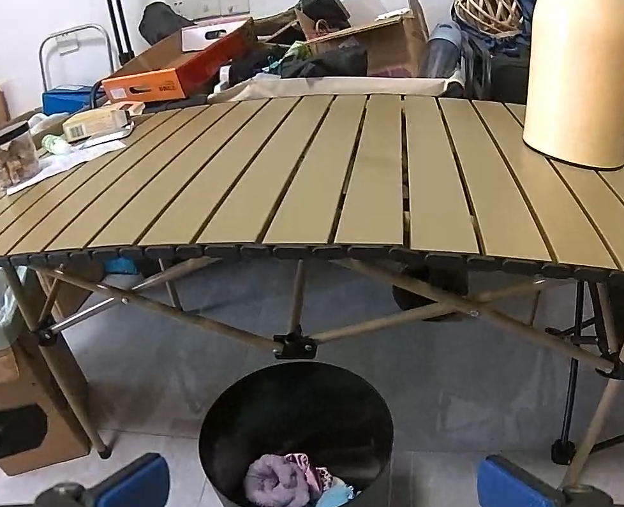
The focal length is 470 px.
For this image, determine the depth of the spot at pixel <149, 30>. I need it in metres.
Looks like 1.249 metres.
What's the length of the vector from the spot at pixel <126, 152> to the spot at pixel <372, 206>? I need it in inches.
Close to 17.4 inches.
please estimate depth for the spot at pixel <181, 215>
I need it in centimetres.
45.2 centimetres.
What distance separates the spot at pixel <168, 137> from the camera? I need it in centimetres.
72.4 centimetres.
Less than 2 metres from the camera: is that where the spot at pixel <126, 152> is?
Yes.
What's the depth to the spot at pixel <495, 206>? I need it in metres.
Around 0.418 metres.
